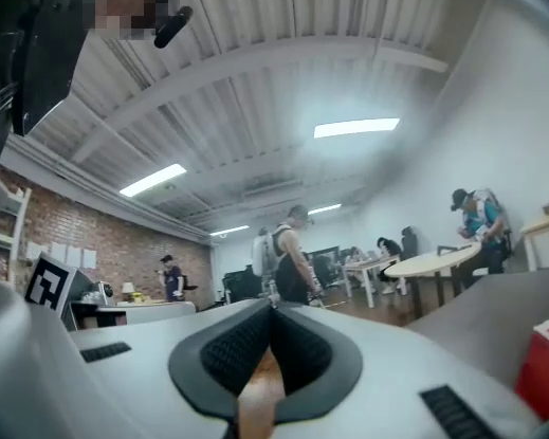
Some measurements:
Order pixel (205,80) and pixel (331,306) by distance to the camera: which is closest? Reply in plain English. That would be pixel (205,80).
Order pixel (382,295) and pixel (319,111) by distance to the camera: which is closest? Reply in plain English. That would be pixel (319,111).
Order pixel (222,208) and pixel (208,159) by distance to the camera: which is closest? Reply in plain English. That would be pixel (208,159).
